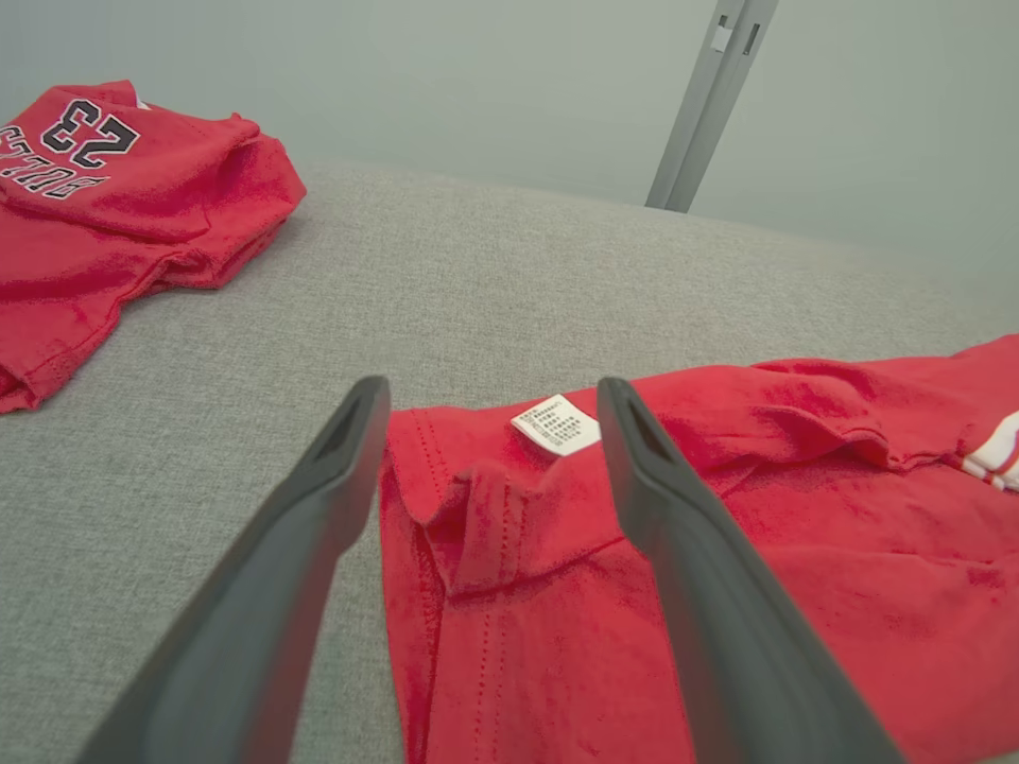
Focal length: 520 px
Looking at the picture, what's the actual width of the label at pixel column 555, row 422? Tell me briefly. The label at pixel column 555, row 422: about 0.9 inches.
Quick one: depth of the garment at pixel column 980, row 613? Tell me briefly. Its depth is about 6.5 inches.
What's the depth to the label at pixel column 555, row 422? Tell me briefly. The depth is 7.4 inches.
